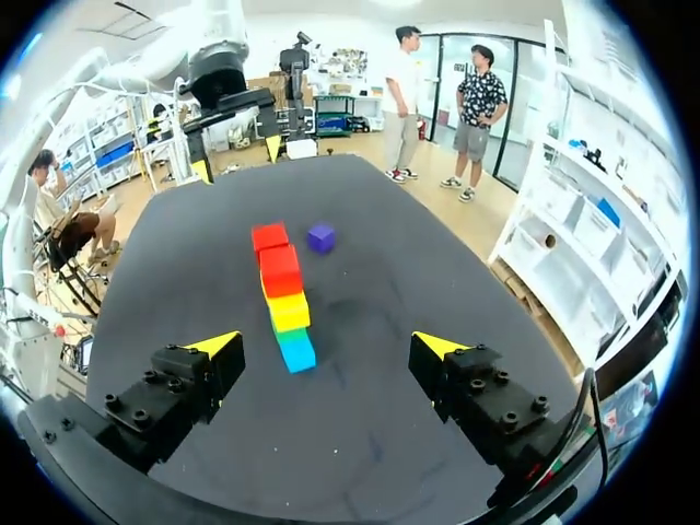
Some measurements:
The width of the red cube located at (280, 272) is 2.8 centimetres.
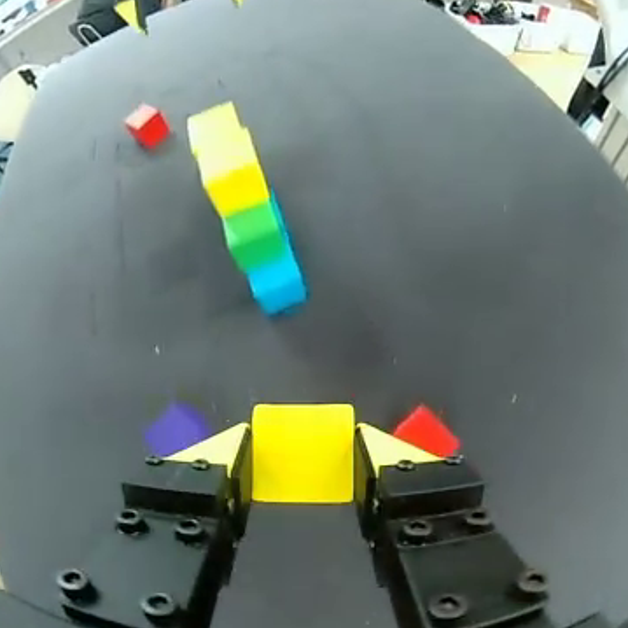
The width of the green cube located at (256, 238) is 3.1 centimetres.
